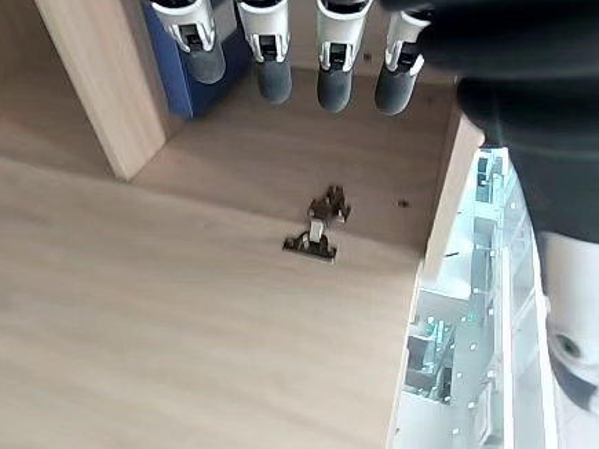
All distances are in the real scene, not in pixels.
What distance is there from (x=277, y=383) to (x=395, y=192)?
24.2cm

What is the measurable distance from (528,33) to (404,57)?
0.316 feet

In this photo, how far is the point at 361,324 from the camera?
40.5 cm

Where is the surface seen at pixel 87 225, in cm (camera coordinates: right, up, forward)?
(-23.7, 0.0, 48.6)

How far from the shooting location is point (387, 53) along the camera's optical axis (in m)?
0.151

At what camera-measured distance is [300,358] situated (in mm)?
393

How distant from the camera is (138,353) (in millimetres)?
406

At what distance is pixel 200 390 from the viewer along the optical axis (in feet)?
1.262

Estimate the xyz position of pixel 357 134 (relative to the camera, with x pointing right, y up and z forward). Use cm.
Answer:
(7.5, 11.7, 55.0)

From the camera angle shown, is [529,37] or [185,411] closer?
[529,37]

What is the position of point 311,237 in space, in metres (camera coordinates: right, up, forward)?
(0.014, -0.013, 0.453)

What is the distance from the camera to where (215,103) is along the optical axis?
1.957 feet

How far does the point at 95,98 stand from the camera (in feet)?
1.517

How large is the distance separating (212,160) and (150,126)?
0.317ft

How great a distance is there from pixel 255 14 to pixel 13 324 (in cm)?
42.1

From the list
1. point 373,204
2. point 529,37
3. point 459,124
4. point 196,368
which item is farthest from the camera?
point 373,204

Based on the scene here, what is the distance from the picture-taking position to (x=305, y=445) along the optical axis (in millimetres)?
355

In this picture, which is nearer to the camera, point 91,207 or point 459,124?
point 459,124

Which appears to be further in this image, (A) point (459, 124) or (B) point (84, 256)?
(B) point (84, 256)

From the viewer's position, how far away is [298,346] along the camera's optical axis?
0.398 metres

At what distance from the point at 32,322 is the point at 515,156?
1.564 feet

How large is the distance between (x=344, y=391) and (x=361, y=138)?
307mm

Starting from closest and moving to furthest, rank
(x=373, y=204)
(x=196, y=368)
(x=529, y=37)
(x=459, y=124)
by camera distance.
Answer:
(x=529, y=37) → (x=459, y=124) → (x=196, y=368) → (x=373, y=204)
